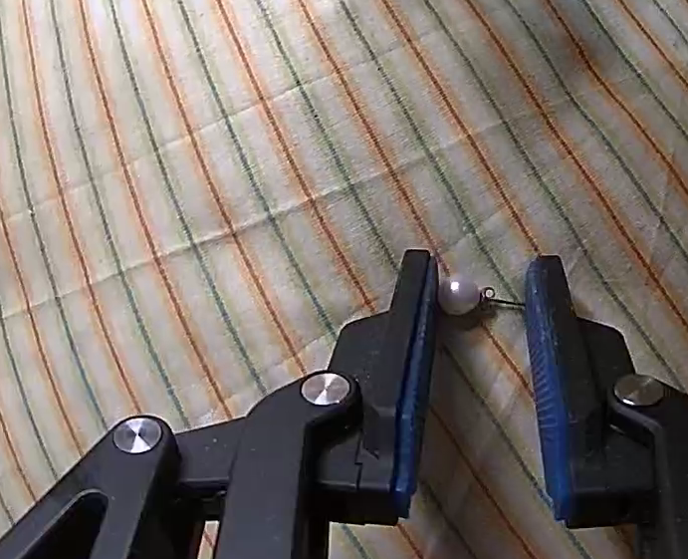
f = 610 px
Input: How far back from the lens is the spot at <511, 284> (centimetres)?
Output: 12.5 centimetres
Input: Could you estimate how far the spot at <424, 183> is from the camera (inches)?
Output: 5.1 inches
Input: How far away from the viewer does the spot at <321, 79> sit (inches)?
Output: 5.4 inches
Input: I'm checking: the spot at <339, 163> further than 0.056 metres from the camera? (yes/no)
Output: Yes
